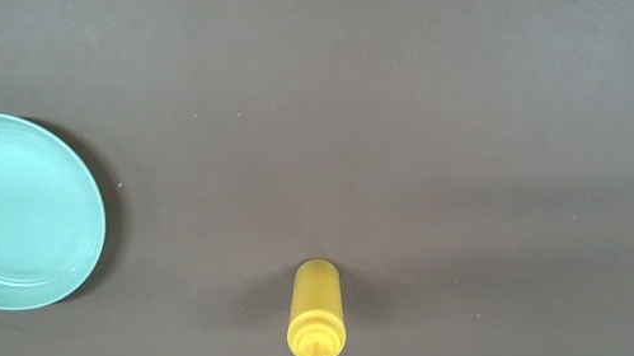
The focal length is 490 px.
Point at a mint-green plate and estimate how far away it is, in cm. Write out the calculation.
Location: (18, 211)
Opposite edges: (19, 118), (19, 309)
Span in pixels = 309 − 118 = 191 px
True span ≈ 19.5 cm
Depth = focal length × true span / span in pixels = 490 × 19.5 / 191 = 50.0 cm
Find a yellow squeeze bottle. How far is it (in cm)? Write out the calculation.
Location: (318, 335)
Opposite edges: (291, 349), (346, 334)
Span in pixels = √((346 − 291)² + (349 − 334)²) = 57 px
True span ≈ 4.6 cm
Depth = focal length × true span / span in pixels = 490 × 4.6 / 57 = 39.5 cm
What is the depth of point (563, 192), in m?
0.52
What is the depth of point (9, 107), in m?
0.48
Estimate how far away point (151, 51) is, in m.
0.47
